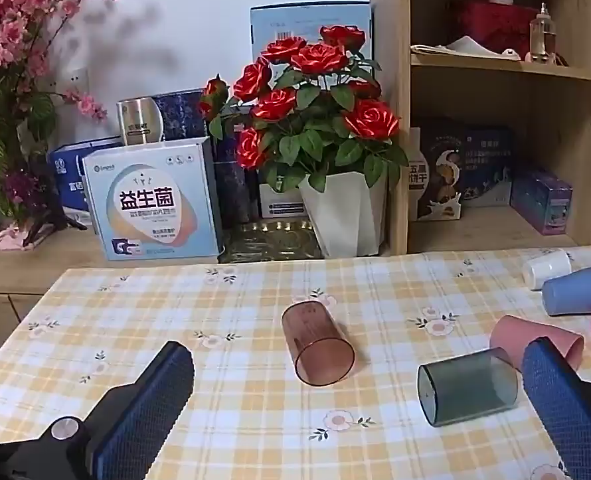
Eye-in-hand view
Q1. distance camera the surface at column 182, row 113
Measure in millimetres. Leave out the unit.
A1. 826

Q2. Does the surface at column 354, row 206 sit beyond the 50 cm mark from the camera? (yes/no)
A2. Yes.

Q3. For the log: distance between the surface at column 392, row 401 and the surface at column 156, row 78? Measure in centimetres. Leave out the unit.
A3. 93.3

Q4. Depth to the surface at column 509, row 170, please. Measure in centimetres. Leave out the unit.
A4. 91.6

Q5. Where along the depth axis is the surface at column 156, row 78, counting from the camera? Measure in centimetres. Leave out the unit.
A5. 96.3

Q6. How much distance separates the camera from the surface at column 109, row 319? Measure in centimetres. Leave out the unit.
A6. 60.6

